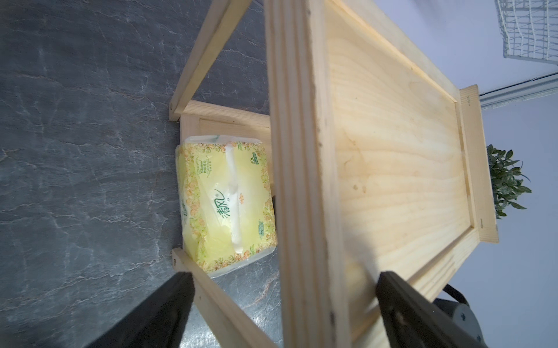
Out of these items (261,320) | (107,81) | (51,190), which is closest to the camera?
(51,190)

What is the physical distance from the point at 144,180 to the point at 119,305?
0.390ft

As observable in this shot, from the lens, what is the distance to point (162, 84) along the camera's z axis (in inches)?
9.32

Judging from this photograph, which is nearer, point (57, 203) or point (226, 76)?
point (57, 203)

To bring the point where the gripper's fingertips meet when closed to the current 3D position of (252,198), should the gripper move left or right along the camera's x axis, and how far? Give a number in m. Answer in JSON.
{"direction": "left", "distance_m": 0.033}

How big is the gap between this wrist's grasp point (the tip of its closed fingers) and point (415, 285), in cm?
8.3

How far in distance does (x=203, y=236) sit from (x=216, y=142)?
0.091m

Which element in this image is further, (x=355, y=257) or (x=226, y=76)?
(x=226, y=76)

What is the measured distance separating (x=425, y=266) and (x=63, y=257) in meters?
0.299

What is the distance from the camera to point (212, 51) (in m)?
0.127

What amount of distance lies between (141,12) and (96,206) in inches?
8.35

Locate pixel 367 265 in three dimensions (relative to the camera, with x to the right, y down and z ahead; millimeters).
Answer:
(40, 41, 90)

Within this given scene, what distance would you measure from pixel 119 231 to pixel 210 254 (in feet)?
0.323

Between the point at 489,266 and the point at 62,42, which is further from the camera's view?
the point at 489,266

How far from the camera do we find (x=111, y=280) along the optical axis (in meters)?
0.194

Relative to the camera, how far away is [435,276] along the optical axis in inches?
5.45

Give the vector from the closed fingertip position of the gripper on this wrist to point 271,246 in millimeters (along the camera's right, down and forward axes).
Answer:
(-13, 36, 145)

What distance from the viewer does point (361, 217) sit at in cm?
9.1

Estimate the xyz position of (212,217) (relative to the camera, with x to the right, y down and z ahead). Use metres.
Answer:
(-0.069, 0.043, 0.195)

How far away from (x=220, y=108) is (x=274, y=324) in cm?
30.8

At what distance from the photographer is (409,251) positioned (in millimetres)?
121

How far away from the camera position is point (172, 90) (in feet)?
0.797

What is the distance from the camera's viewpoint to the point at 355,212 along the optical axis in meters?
0.089

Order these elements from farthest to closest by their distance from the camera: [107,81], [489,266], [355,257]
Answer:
[489,266] > [107,81] > [355,257]

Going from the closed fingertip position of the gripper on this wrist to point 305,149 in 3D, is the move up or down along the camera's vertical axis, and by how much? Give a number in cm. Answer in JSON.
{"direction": "up", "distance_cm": 5.6}

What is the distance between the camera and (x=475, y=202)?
235mm

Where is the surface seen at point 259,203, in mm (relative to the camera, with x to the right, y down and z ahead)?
(-25, 35, 229)
